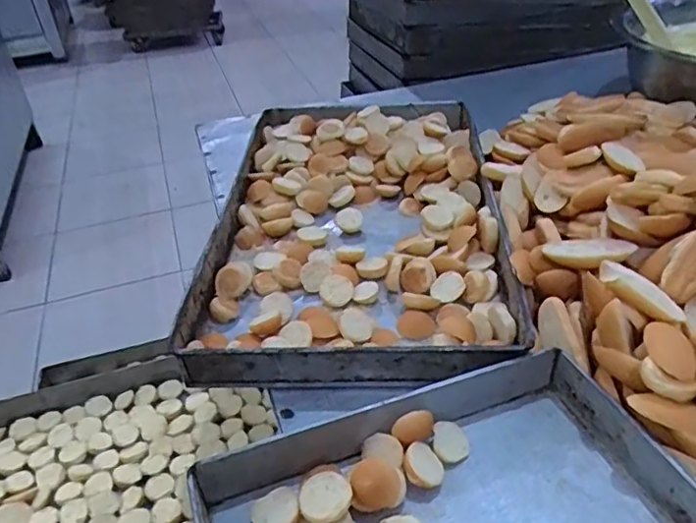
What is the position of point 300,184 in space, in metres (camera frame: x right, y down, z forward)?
(-0.071, -0.116, 0.890)

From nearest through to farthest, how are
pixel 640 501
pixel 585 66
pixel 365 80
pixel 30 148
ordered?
pixel 640 501 < pixel 585 66 < pixel 365 80 < pixel 30 148

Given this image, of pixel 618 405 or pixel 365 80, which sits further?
pixel 365 80

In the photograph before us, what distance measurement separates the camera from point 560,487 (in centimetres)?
51.5

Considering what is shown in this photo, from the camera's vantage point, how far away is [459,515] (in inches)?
19.67

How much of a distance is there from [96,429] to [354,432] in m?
0.598

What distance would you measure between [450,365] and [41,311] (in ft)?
5.005

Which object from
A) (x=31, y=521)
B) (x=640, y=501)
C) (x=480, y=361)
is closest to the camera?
(x=640, y=501)

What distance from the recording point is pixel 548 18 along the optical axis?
1.310 metres

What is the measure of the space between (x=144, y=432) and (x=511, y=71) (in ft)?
3.230

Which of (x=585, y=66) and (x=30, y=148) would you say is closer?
(x=585, y=66)

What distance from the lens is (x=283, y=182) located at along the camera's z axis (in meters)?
0.895

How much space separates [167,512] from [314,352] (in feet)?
1.366

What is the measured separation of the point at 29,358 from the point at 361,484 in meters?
1.481

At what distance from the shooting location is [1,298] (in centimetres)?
179.6

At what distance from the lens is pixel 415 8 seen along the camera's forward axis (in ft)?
4.017

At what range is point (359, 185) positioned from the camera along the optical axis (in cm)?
90.9

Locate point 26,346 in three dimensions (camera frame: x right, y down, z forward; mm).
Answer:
(-912, 241, 1673)

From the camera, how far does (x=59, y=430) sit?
960mm

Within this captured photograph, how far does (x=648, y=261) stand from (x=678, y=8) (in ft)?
2.513

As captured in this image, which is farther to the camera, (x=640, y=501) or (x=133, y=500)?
(x=133, y=500)

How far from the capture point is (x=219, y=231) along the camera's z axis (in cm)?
76.6

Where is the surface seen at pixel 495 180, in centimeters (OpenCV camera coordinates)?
(20.1, -11.0, 80.5)
